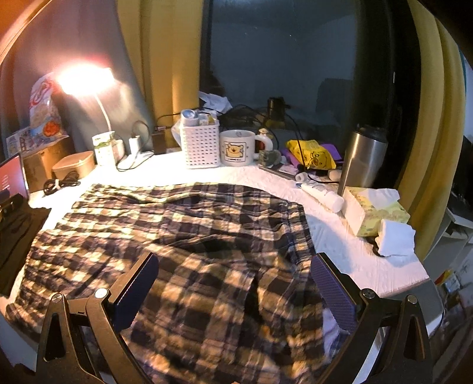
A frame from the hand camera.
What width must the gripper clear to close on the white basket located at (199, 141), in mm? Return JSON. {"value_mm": 94}
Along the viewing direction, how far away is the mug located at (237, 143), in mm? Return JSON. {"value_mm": 438}
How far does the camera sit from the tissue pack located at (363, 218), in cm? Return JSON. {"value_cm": 22.8}
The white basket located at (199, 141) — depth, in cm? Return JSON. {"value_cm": 42.2}
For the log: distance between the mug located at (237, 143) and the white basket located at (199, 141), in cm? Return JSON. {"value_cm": 9.3}
